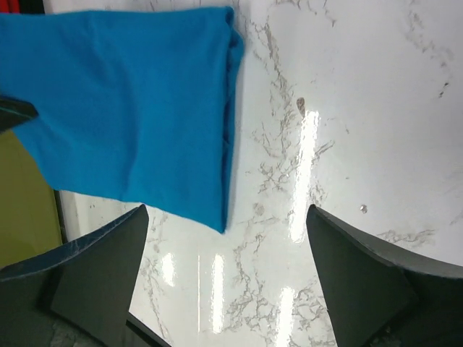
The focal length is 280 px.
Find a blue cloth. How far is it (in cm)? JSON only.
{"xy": [131, 90], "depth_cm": 27.2}
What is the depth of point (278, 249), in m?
0.274
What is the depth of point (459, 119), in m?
0.172
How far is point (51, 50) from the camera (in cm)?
25.7
